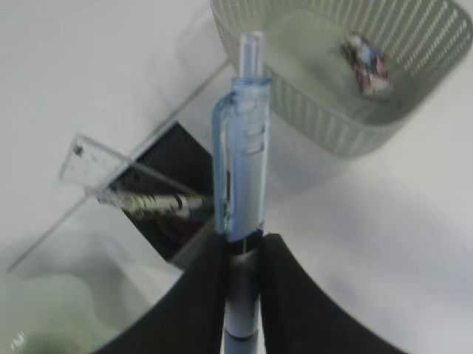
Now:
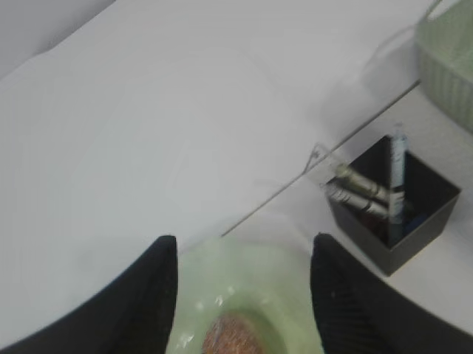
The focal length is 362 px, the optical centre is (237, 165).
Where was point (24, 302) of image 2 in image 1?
out of view
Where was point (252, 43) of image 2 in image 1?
[51, 16]
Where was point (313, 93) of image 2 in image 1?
[124, 75]
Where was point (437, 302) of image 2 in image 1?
hidden
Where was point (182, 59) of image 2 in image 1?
out of view
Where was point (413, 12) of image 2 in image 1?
out of view
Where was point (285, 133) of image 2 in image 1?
[93, 124]
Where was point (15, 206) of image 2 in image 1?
out of view
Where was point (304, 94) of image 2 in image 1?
[113, 76]
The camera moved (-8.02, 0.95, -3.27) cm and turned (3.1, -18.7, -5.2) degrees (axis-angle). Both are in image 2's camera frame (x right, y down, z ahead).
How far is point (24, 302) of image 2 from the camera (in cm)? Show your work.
In image 1: out of view, so can't triangulate
Depth by eye ≈ 48.5 cm
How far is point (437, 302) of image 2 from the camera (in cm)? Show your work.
In image 1: hidden, so can't triangulate
Depth by eye ≈ 33.2 cm
